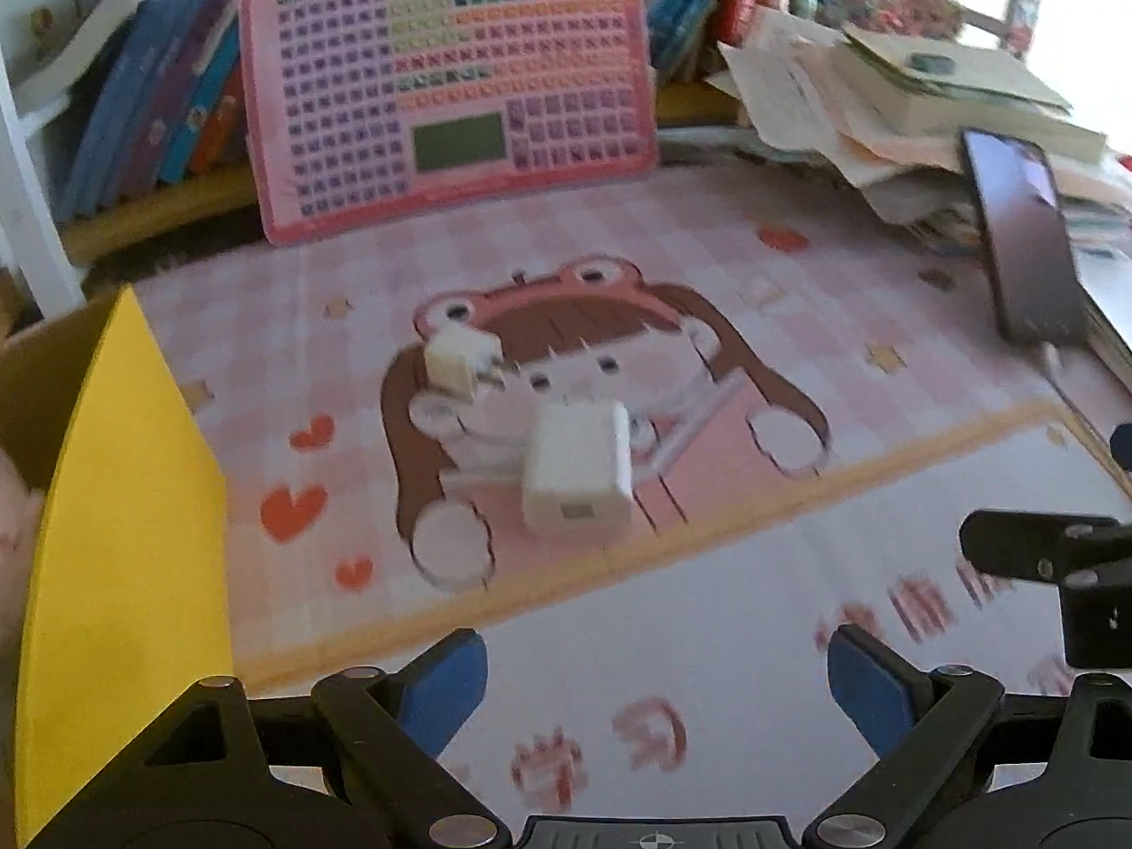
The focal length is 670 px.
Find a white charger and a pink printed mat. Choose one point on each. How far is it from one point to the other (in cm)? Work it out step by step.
White charger: at (577, 469), depth ≈ 25.5 cm
Pink printed mat: at (748, 577), depth ≈ 25.9 cm
Offset across the image ≈ 7.9 cm
Depth offset = 25.9 − 25.5 = 0.4 cm
Distance = √(offset across the image² + depth offset²) = √(7.9² + 0.4²) = 7.9 cm
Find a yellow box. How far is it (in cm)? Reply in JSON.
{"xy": [127, 539], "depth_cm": 15.3}
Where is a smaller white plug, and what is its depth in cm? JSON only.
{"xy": [456, 355], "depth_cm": 30.2}
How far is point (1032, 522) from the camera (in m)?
0.150
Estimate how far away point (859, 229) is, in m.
0.464
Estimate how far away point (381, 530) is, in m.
0.261
